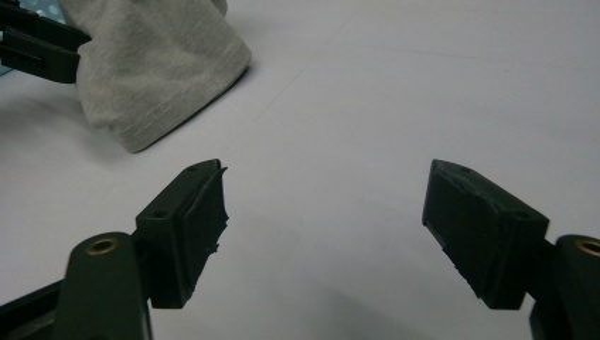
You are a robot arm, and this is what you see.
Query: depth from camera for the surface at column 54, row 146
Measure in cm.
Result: about 23.4 cm
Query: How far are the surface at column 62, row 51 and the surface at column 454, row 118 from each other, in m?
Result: about 0.268 m
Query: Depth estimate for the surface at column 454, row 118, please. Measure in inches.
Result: about 8.0 in
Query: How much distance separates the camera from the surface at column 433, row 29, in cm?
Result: about 29.8 cm
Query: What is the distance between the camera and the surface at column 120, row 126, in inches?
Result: about 8.4 in
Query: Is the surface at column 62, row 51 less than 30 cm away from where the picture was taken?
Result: yes
